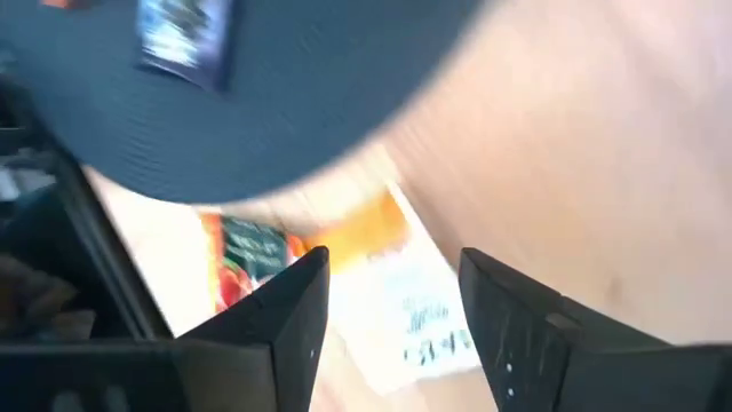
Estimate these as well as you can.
Q1. How far does the camera sit from the spot at (408, 74) in m?
A1. roughly 0.148 metres

Q2. How far does the spot at (313, 364) lie from the point of view of this shot in m?
A2. roughly 0.081 metres

Q3. For the log: distance between the spot at (313, 364) and the spot at (190, 321) in m?
A3. roughly 0.177 metres

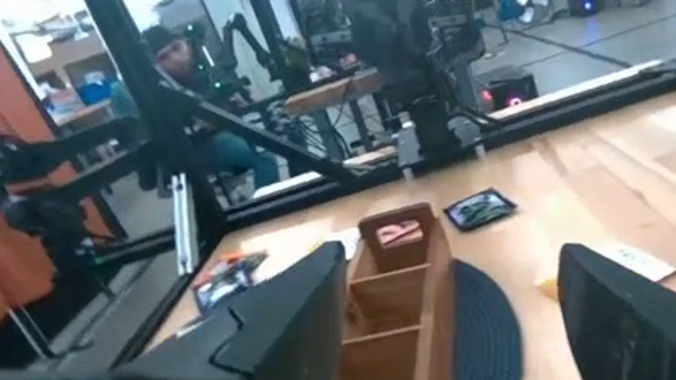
Q4. How far does the camera sit from the spot at (437, 181) in m?
A4. roughly 0.688 metres

Q5. How far does the spot at (376, 168) lie from the point of view of this shot in m?
A5. roughly 0.759 metres

Q6. For the log: distance between the spot at (437, 181) and the spot at (618, 211) in m?
A6. roughly 0.268 metres

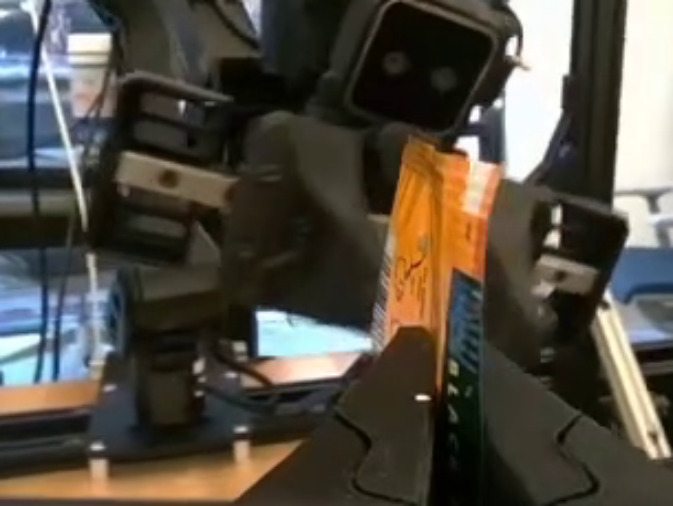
Q7. How far does the camera sit from the spot at (365, 407) in m?
A7. roughly 0.075 metres

Q8. How far does the spot at (7, 489) lie from the point of view of this shot in m?
A8. roughly 0.533 metres

Q9. For the log: distance between the spot at (570, 226) and the spot at (7, 489) in m?
A9. roughly 0.461 metres

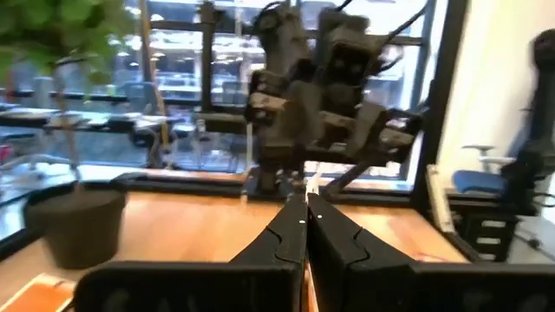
Q10. How far does the camera sit from the spot at (147, 122) in m?
A10. roughly 1.946 metres

Q11. How far does the spot at (144, 58) lie from the point of view of this shot in m?
A11. roughly 3.045 metres

Q12. For the log: distance between the spot at (36, 28) and the spot at (147, 122) in m?
A12. roughly 1.810 metres

